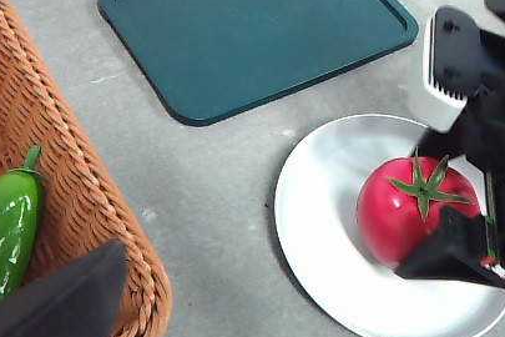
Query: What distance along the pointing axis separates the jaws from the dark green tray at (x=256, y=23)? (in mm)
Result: Approximately 420 mm.
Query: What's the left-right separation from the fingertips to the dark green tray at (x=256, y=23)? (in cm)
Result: Left by 7.7 cm.
